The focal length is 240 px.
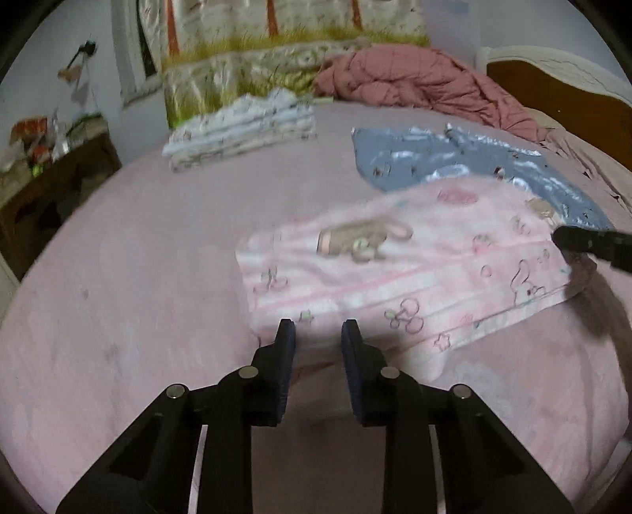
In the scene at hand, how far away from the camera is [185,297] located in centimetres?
16.8

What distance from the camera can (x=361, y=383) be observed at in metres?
0.074

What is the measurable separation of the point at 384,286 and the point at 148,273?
0.207m

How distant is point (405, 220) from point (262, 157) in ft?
1.091

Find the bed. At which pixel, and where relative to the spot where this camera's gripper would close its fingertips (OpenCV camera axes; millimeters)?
(138, 276), offset (-172, -22, 59)

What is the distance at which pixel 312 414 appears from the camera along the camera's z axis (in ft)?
0.335

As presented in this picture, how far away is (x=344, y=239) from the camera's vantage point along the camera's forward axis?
0.477 feet

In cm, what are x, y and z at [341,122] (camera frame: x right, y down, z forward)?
(6.8, -36.8, 55.2)

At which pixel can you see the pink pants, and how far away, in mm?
(395, 269), 130 mm

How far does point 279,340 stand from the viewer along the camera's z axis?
0.333 ft

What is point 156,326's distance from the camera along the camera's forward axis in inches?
5.81

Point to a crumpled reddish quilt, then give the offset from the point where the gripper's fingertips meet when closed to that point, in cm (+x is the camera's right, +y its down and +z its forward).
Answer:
[427, 87], offset (44.6, -73.9, 56.6)

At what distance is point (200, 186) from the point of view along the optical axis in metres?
0.329

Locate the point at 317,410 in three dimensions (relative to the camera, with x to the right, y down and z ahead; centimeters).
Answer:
(0.1, 7.2, 10.3)

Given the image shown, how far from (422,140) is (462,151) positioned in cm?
8.9

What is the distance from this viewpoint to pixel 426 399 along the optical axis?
6.5cm

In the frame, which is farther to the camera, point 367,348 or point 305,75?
point 305,75

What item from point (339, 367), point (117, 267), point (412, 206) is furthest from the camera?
point (117, 267)

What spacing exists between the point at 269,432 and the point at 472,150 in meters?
0.529

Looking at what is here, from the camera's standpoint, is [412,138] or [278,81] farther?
[278,81]
